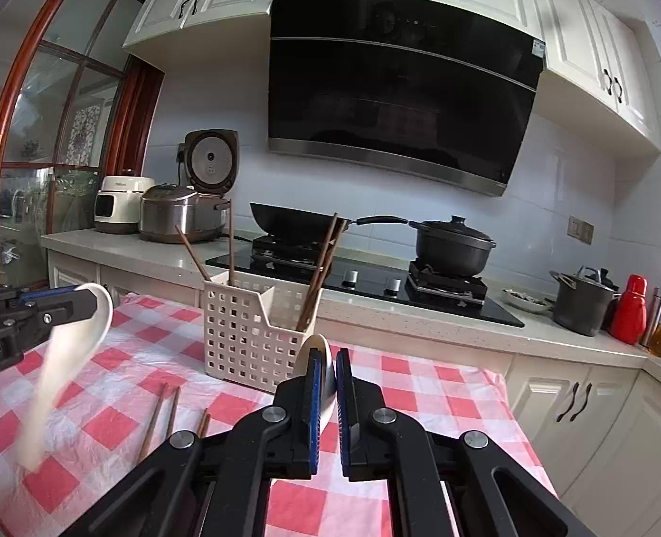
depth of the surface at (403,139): 91.7 cm
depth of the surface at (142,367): 35.8 cm
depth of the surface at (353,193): 111.0 cm
